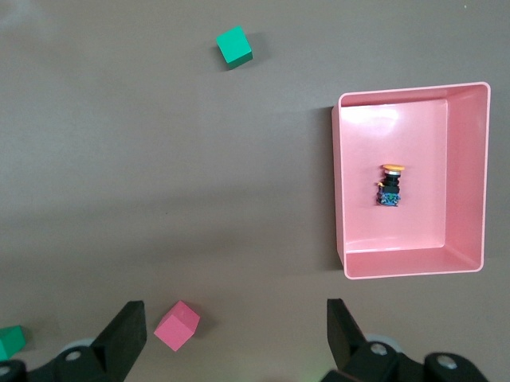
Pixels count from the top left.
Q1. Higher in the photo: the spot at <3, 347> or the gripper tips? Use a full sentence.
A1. The gripper tips are higher in the photo.

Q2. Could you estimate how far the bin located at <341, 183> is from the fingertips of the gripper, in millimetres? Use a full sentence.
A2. The gap from the gripper tips to the bin located at <341, 183> is around 398 mm.

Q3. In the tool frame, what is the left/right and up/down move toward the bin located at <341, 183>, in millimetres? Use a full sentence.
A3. To center the bin located at <341, 183> on the tool axis, the gripper moves 157 mm to the right and 33 mm up.

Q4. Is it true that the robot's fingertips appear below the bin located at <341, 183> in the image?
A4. Yes.

